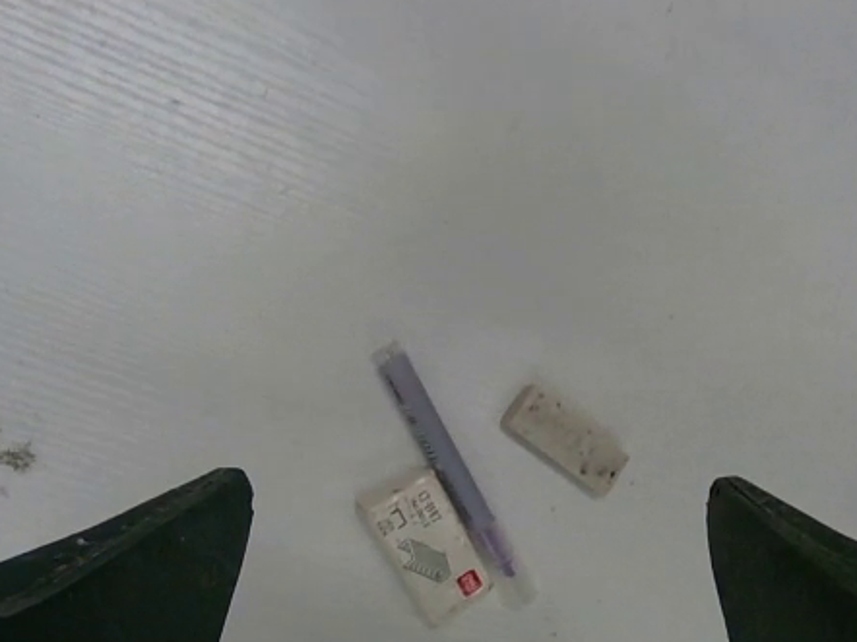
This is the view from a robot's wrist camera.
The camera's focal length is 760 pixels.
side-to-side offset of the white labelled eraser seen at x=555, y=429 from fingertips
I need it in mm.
right: 26

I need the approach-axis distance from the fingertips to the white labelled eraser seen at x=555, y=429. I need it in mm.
103

